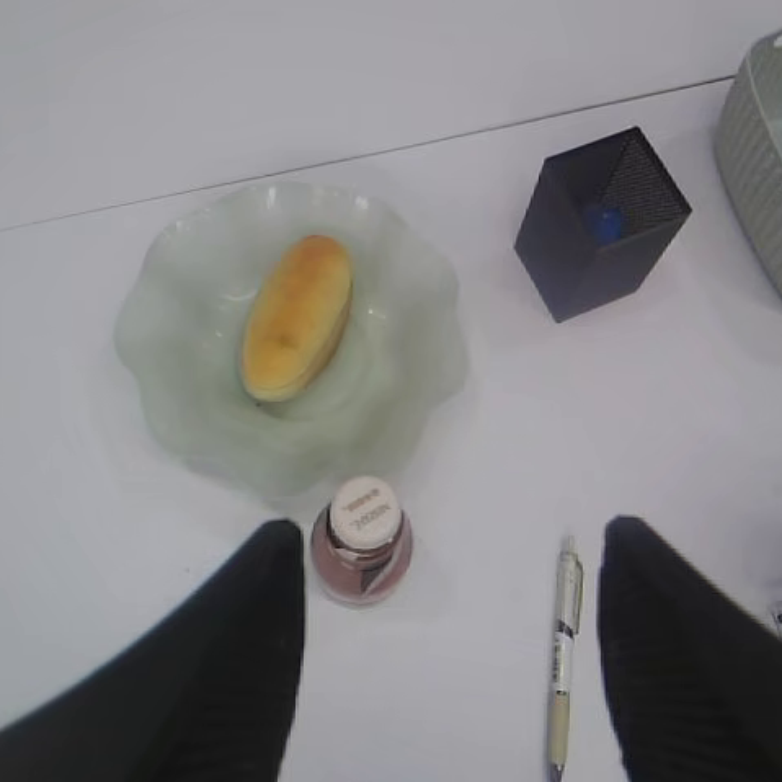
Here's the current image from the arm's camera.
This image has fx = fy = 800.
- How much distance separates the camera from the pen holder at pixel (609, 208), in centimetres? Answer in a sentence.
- The pen holder at pixel (609, 208) appears at a camera distance of 57.6 cm.
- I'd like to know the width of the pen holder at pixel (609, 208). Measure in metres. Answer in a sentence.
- The real width of the pen holder at pixel (609, 208) is roughly 0.122 m.
